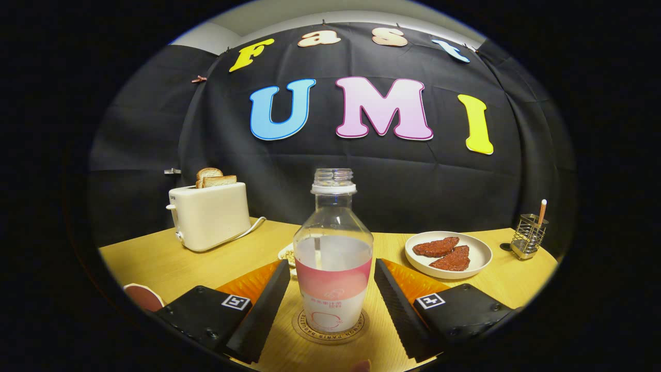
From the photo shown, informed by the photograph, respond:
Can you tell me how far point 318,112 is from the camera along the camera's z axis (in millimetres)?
538

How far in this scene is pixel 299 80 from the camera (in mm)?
533

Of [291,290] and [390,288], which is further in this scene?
[291,290]

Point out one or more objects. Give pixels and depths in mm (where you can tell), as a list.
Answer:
- round coaster (330,337)
- bottle (333,252): 101 mm

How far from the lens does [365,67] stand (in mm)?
478

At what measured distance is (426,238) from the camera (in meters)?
0.353

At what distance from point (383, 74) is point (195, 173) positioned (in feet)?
3.577

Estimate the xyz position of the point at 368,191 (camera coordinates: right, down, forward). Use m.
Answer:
(0.105, -0.002, 0.538)

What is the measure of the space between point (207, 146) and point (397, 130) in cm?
90.1

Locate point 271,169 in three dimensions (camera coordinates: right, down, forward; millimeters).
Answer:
(-242, -99, 601)

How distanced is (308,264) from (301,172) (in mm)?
502

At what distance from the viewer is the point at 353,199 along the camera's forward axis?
0.550 metres

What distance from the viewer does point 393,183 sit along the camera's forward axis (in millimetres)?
519

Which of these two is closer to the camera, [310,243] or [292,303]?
[310,243]

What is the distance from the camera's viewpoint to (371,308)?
143mm

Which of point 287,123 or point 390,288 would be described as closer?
point 390,288

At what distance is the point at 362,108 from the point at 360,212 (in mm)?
408

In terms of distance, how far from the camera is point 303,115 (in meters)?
0.550
